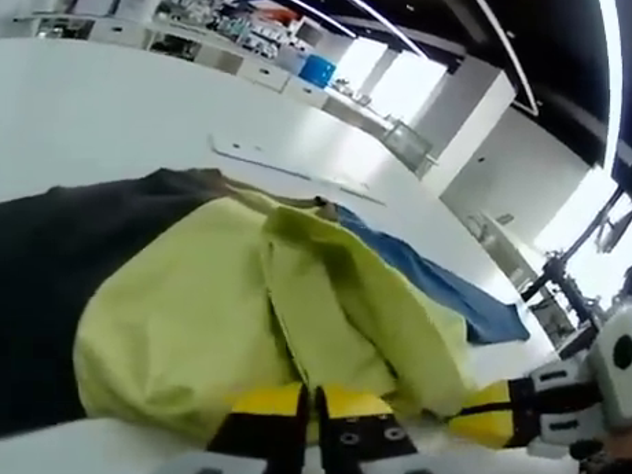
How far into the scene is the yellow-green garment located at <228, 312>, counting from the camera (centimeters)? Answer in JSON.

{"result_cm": 13.9}

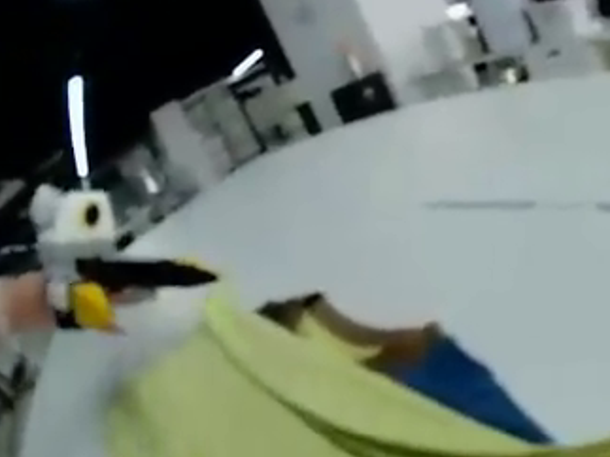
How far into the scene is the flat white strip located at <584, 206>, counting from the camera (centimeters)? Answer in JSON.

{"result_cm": 25.0}

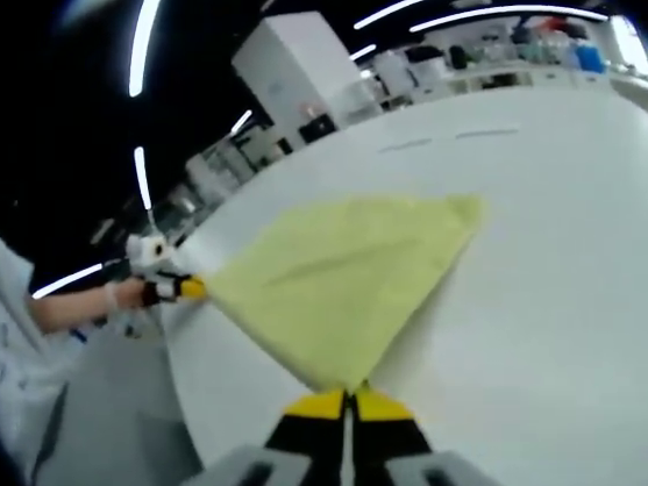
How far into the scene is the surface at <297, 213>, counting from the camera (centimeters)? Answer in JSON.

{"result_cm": 44.6}

